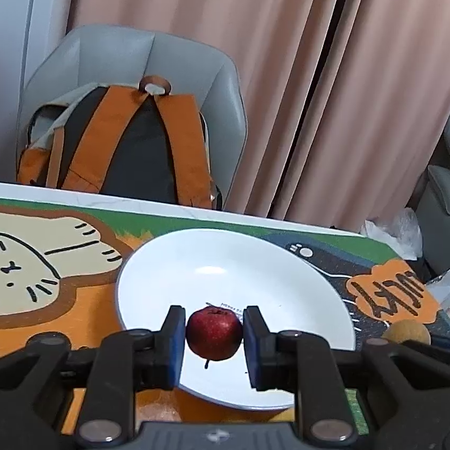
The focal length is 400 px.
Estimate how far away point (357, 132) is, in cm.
167.5
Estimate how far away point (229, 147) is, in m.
0.773
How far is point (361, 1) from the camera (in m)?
1.326
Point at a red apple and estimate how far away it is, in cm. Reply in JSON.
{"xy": [214, 332], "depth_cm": 13.2}
